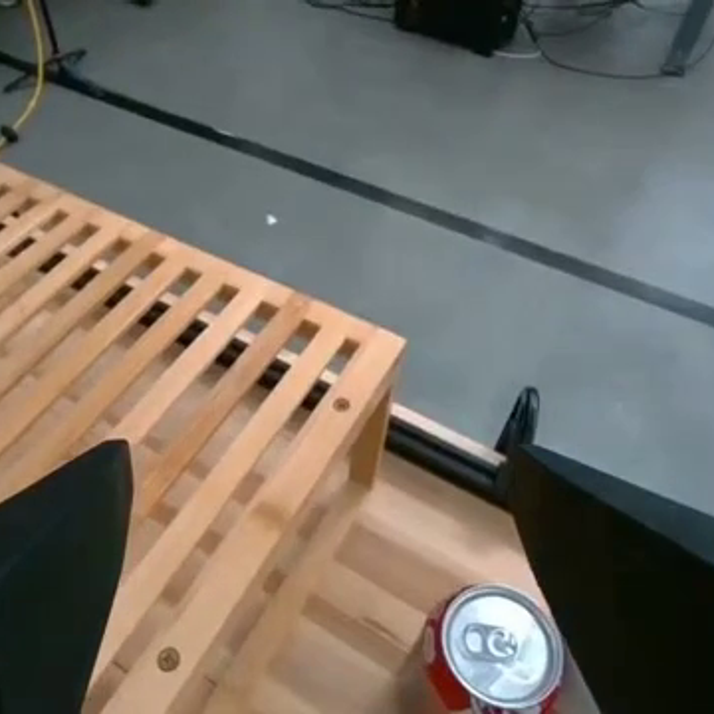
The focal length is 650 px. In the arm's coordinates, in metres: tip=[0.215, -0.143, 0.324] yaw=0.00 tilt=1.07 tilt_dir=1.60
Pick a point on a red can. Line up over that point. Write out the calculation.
Red can: pixel (492, 655)
Spot straight below the gripper: (328, 703)
Gap right in the image ≈ 0.077 m
Gap up in the image ≈ 0.028 m
Image right, in the arm's axes = (cos(yaw), sin(yaw)) = (cos(0.00), sin(0.00)) = (1.000, 0.000)
Image up, in the arm's axes = (-sin(yaw), cos(yaw)) = (0.000, 1.000)
Move = gap right * image right + gap up * image up = 0.077 * (1.000, 0.000) + 0.028 * (0.000, 1.000) = (0.077, 0.028) m
Target = tip + move = (0.215, -0.143) + (0.077, 0.028) = (0.292, -0.115) m
Length of the move = sqrt(0.077^2 + 0.028^2) = 0.082 m
Lined up before the move (within 0.02 m)? 0.082 >= 0.02, so no
